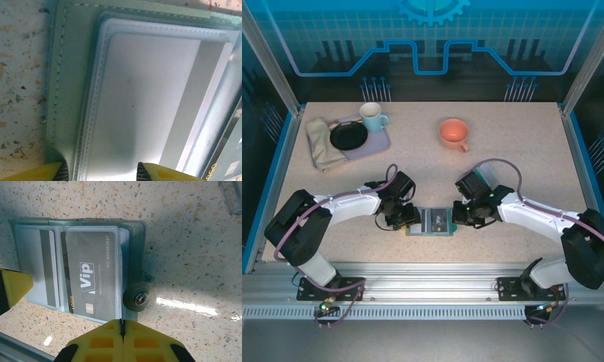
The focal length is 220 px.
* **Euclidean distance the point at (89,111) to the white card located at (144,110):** 2.2 centimeters
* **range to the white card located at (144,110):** 8.6 centimeters
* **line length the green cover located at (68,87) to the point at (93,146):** 2.6 centimeters
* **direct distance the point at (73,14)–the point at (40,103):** 3.3 centimeters
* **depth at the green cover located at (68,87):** 7.4 centimeters
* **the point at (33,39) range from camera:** 6.5 centimeters
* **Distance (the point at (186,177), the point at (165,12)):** 5.8 centimeters
